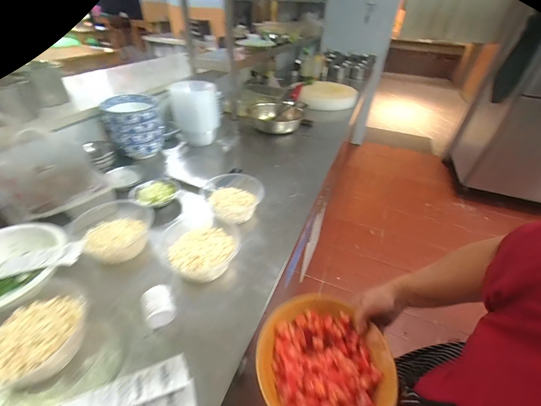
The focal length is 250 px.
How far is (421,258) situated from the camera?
1.784 metres

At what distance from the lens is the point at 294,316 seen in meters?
0.452

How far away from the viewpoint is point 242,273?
22.80 inches

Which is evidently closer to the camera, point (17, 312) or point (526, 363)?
point (526, 363)

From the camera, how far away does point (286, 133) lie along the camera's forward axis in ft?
3.754

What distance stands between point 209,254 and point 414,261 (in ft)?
5.654

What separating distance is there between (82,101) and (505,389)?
1961mm

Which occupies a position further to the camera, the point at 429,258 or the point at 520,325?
the point at 429,258

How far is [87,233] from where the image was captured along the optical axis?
0.584 meters

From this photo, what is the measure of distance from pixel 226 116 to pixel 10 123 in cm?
84.9

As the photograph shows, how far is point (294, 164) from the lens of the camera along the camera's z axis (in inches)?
47.41

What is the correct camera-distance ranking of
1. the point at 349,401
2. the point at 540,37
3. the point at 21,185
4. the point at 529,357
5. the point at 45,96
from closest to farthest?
the point at 529,357
the point at 349,401
the point at 21,185
the point at 45,96
the point at 540,37

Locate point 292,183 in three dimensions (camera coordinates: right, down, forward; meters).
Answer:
(0.082, -0.069, 0.911)

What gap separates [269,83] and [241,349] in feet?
4.836

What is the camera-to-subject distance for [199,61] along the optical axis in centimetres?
119.4

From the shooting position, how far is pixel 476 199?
2.249 meters

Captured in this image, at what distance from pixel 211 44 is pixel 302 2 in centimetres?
103.0

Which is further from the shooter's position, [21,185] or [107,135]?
[107,135]

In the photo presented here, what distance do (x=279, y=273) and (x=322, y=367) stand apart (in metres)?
0.210

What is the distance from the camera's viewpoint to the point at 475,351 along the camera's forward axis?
212 mm

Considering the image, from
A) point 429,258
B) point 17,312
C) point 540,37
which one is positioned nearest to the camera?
point 17,312

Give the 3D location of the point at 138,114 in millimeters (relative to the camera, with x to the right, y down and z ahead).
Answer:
(-430, -289, 825)

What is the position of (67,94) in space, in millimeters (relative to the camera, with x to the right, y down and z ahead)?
(-731, -389, 909)
